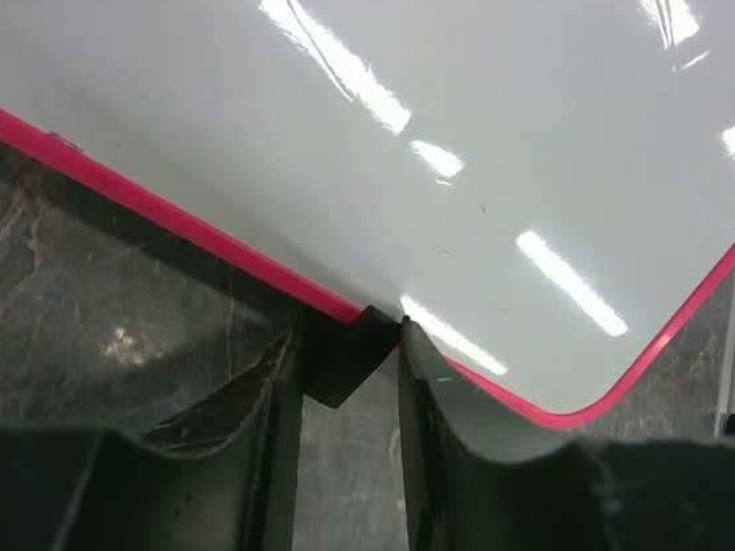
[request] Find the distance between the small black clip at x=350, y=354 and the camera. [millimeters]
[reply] Its depth is about 139 millimeters.
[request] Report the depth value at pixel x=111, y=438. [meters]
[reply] I'd say 0.034 meters.
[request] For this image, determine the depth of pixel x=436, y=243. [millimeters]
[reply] Somewhere near 147 millimeters.
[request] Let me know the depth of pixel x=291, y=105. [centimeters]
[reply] It's about 12.5 centimeters away.
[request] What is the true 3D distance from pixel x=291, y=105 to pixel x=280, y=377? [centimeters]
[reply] Close to 6.6 centimeters.
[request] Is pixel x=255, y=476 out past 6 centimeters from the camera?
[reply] Yes.
